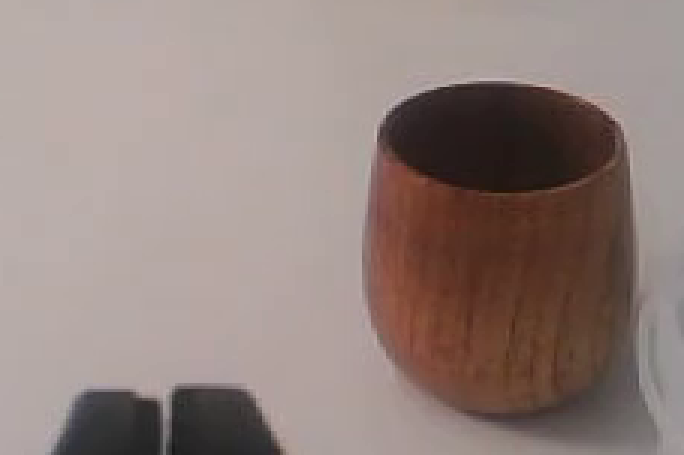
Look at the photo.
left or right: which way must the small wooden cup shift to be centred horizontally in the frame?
left
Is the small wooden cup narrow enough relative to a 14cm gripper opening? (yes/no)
yes
